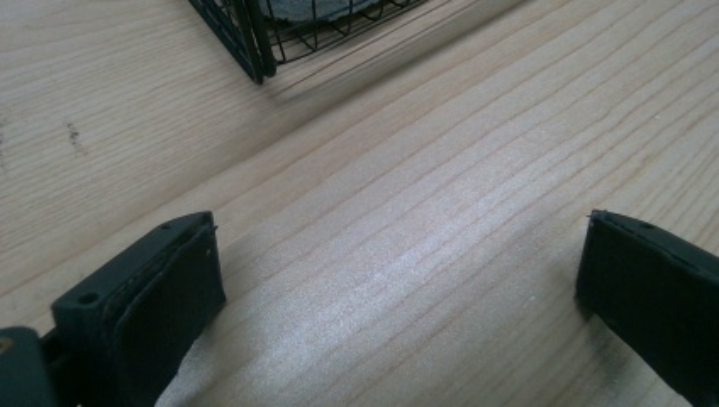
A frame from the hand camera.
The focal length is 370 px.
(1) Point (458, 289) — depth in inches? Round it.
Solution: 4 inches.
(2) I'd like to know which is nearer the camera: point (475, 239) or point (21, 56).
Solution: Point (475, 239).
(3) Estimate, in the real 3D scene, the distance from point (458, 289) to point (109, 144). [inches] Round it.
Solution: 5 inches.
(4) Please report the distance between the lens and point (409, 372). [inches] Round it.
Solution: 3 inches.
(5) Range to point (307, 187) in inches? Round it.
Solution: 4 inches.
